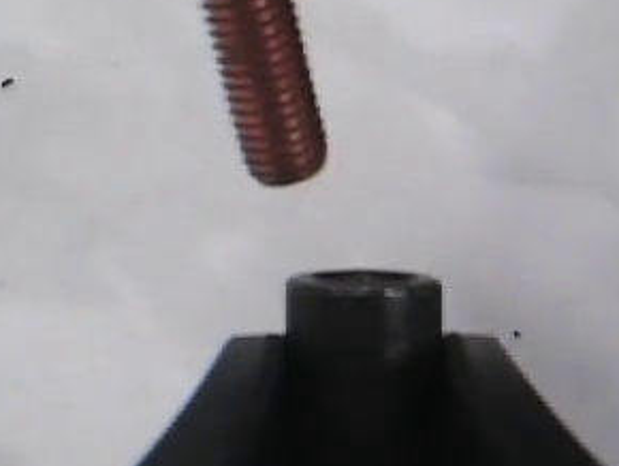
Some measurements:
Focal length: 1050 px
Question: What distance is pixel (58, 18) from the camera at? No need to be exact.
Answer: about 0.34 m

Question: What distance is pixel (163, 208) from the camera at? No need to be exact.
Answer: about 0.30 m

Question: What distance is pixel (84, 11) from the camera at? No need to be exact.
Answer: about 0.35 m

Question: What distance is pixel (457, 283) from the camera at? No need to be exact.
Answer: about 0.32 m

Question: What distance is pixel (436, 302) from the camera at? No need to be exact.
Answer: about 0.11 m

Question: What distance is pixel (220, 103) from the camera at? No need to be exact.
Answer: about 0.34 m

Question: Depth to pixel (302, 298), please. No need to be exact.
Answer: about 0.11 m

